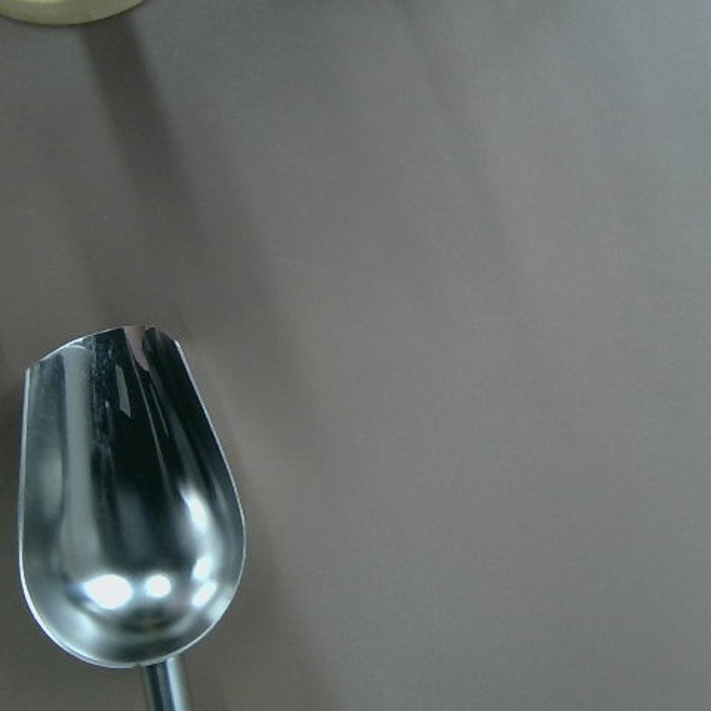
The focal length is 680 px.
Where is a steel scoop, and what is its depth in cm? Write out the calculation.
Location: (125, 517)
Edges: (131, 326), (131, 667)
Size in the image = 667 − 326 = 341 px
Actual size ≈ 14.9 cm
Distance from the camera = focal length × actual size ÷ size in the image = 680 × 14.9 ÷ 341 = 29.7 cm
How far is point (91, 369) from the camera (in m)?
0.317
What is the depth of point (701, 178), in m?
0.348
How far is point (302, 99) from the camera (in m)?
0.333
